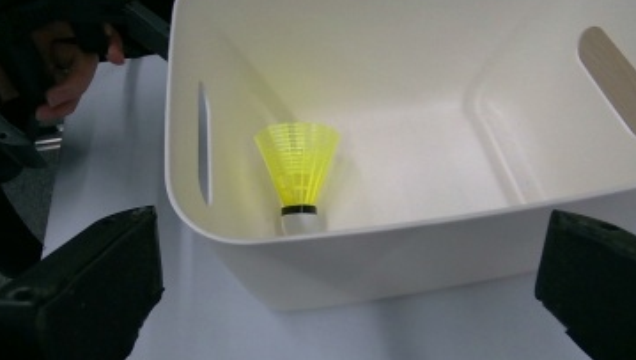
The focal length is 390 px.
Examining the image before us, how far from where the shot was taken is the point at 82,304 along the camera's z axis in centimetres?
5.9

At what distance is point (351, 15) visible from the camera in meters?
0.278

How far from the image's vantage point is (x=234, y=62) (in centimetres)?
27.6

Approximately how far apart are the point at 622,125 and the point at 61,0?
342mm

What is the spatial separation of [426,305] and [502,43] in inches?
8.50

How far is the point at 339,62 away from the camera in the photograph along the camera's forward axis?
1.014 ft

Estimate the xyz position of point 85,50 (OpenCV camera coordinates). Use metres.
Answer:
(-0.163, -0.091, 0.268)

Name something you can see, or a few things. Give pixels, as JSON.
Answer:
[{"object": "black band", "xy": [300, 210]}]

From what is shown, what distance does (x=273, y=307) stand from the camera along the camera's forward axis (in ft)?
0.835

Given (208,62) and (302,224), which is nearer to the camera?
(208,62)

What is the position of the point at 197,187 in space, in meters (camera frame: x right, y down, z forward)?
(-0.059, 0.004, 0.187)

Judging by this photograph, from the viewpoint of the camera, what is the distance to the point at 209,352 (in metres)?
0.256

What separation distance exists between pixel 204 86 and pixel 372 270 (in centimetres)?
15.1

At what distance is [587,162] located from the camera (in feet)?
0.852

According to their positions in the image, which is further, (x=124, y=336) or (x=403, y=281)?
(x=403, y=281)

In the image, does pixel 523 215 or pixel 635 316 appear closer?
pixel 635 316

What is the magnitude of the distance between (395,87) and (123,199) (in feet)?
0.823

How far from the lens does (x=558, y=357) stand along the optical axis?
250mm
